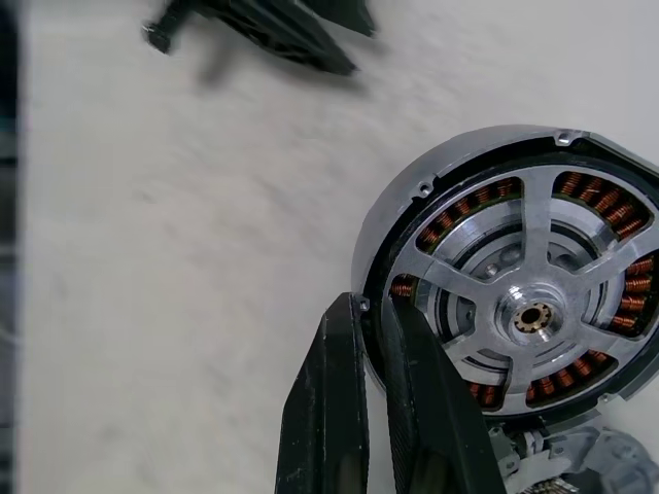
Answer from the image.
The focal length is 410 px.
How far are the spot at (x=325, y=115) and the spot at (x=239, y=364) from each other (mm)? Number only. 125
At what distance from the camera does the spot at (x=220, y=222) appear (mm)? Number only. 186
Give me the range from the camera to the spot at (x=370, y=77). Use mm. Number only. 211
What's the camera's distance to the spot at (x=471, y=436) (mm)? Number only. 63
Camera-to-spot at (x=325, y=115) range (mm)? Number only. 203
How far away does the spot at (x=239, y=364) sit from the point where this was shot (mm)? Number only. 166
Report the depth value at the spot at (x=399, y=470). Use mm. Number only. 70
